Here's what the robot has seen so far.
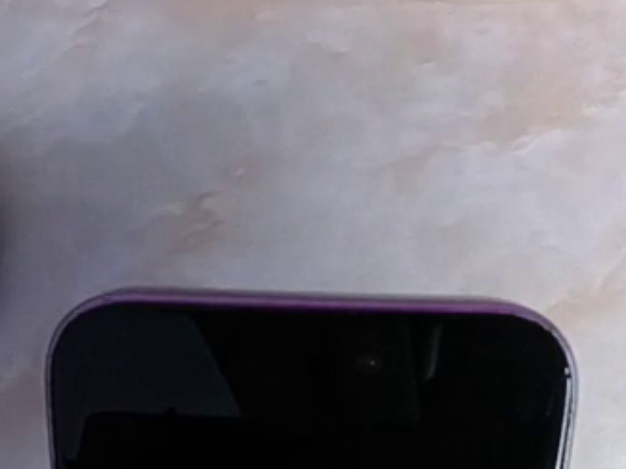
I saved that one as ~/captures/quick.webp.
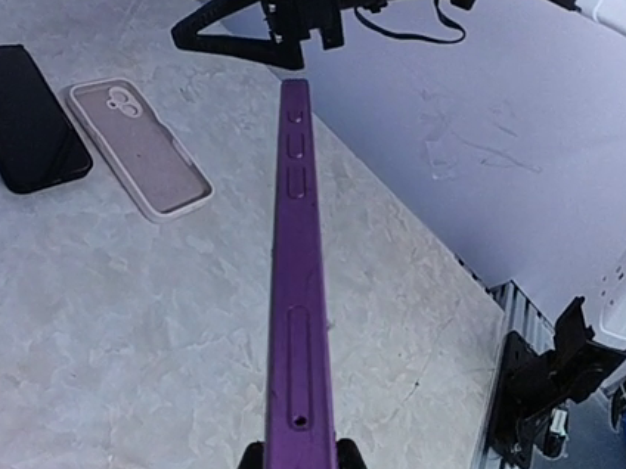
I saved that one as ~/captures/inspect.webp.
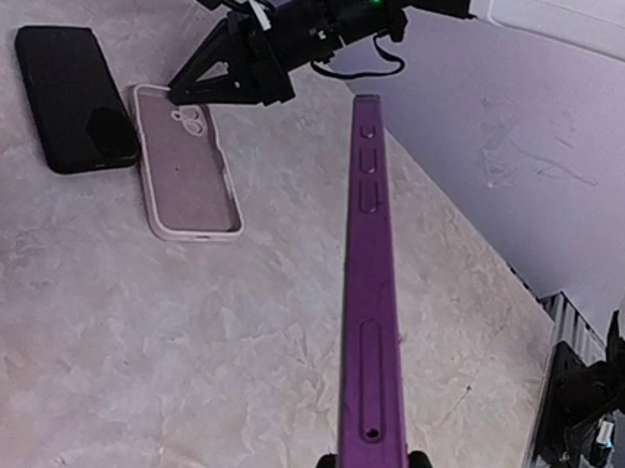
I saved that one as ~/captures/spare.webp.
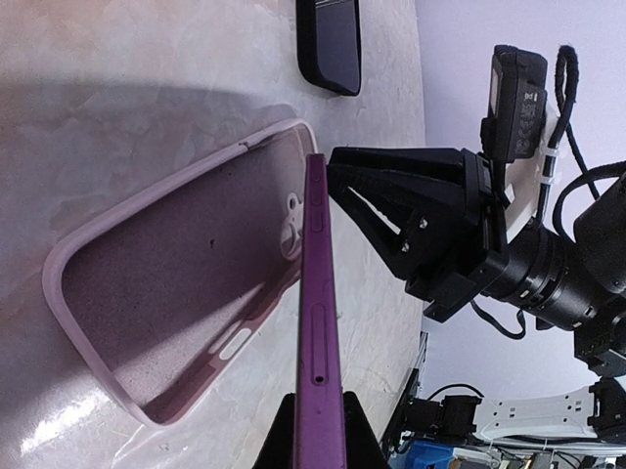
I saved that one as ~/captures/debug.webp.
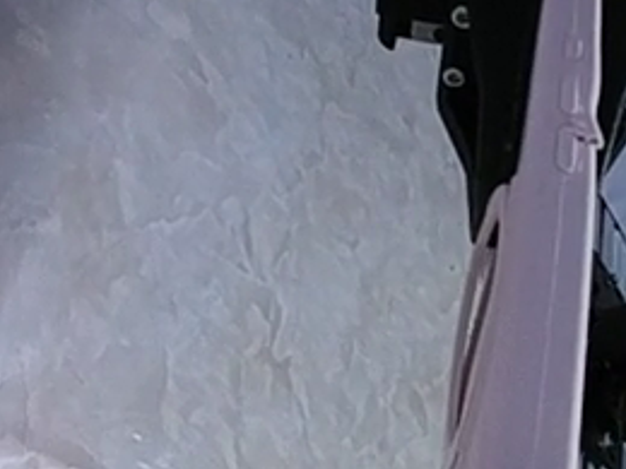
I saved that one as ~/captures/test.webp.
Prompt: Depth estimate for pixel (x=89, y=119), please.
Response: 299 millimetres

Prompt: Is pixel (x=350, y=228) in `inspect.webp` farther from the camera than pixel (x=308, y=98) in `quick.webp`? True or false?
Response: True

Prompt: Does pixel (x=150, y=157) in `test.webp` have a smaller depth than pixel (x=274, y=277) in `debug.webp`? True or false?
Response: False

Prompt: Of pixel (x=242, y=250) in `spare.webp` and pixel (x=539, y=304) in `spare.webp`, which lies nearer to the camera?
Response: Pixel (x=242, y=250) in `spare.webp`

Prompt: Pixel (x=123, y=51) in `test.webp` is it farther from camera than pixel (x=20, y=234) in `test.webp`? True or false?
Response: True

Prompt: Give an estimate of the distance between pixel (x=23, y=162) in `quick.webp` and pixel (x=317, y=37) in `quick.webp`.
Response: 78 millimetres

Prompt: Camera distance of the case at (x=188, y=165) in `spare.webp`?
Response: 414 millimetres

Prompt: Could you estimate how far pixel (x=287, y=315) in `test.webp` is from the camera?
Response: 352 millimetres

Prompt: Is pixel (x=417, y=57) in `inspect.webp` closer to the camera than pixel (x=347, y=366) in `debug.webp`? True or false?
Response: False

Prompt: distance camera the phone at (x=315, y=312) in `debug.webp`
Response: 70 millimetres

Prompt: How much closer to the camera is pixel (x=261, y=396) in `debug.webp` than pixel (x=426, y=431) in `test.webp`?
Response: 227 millimetres

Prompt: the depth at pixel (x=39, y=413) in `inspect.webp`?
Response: 262 millimetres

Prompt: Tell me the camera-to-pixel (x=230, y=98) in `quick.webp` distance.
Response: 159 millimetres

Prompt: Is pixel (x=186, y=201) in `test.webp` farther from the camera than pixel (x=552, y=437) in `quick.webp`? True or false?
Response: True

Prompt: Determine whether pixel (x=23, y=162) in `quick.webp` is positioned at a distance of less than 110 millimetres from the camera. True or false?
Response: False

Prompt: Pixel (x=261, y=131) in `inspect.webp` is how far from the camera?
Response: 574 millimetres

